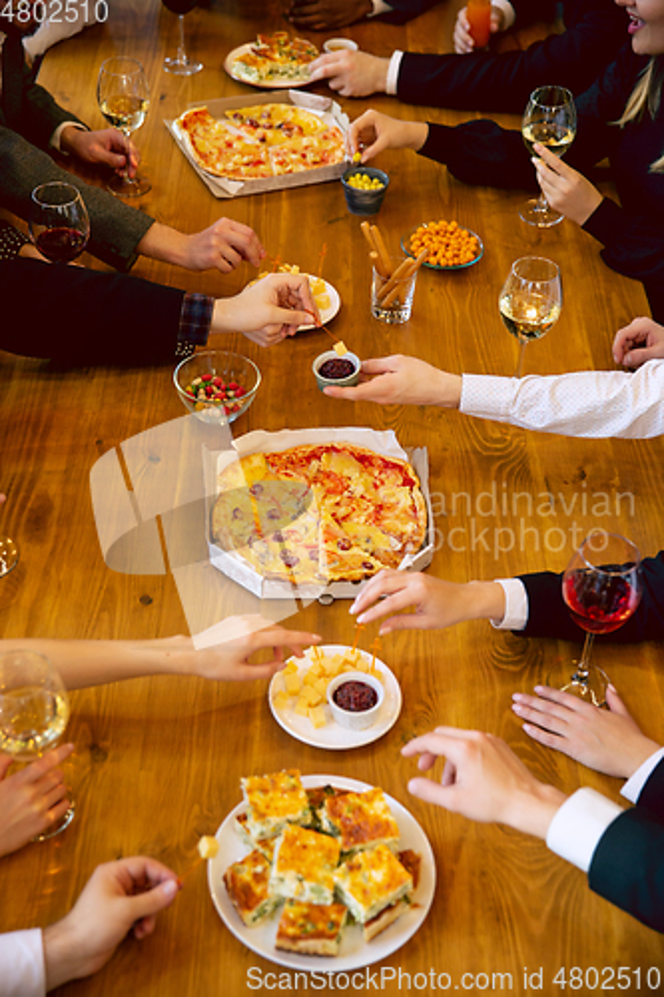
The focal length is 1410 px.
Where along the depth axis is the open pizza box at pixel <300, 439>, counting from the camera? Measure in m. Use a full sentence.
The open pizza box at pixel <300, 439> lies at roughly 1.986 m from the camera.

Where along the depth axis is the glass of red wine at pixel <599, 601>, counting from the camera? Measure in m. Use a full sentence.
The glass of red wine at pixel <599, 601> lies at roughly 1.621 m from the camera.

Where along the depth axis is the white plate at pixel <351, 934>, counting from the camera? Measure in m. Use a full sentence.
The white plate at pixel <351, 934> lies at roughly 1.484 m from the camera.

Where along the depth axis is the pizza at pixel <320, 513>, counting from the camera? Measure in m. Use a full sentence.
The pizza at pixel <320, 513> lies at roughly 1.899 m from the camera.

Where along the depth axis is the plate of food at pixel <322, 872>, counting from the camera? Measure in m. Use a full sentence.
The plate of food at pixel <322, 872> lies at roughly 1.479 m from the camera.

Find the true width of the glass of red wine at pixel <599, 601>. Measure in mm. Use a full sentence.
Edge to edge, the glass of red wine at pixel <599, 601> spans 84 mm.

